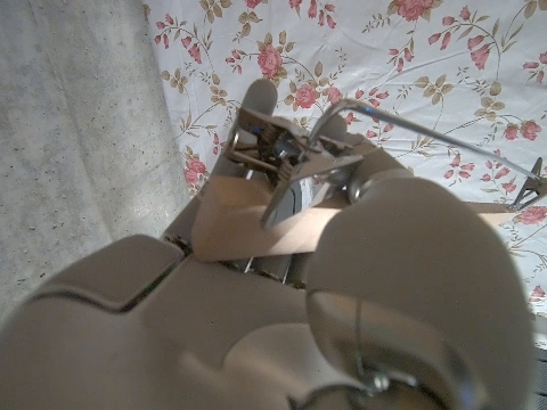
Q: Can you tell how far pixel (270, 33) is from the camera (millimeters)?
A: roughly 555 mm
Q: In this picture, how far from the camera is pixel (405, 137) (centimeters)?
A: roughly 58.2 cm
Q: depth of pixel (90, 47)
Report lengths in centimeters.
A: roughly 56.2 cm
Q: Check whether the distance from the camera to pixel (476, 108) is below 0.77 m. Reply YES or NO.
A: YES
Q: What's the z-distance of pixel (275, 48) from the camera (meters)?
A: roughly 0.567 m
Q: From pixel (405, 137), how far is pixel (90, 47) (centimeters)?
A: roughly 72.0 cm
